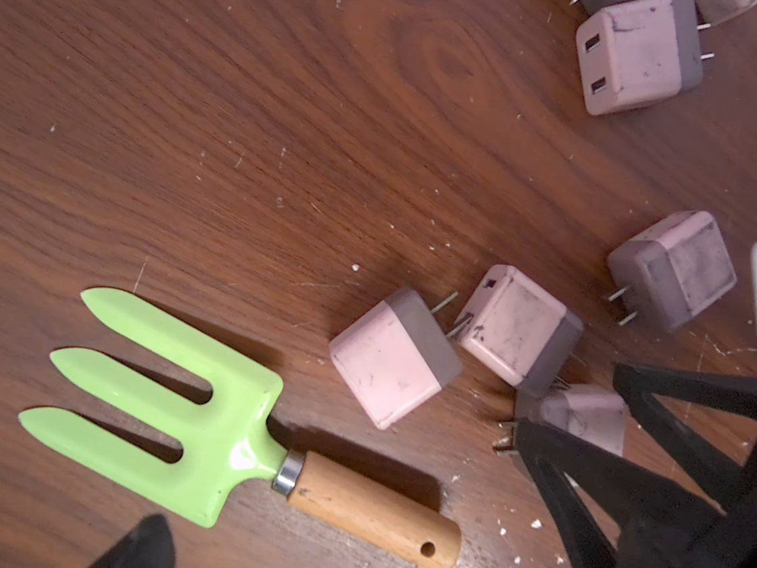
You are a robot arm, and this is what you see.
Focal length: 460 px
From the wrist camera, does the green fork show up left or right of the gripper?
left
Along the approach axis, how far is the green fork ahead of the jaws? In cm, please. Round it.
about 8 centimeters
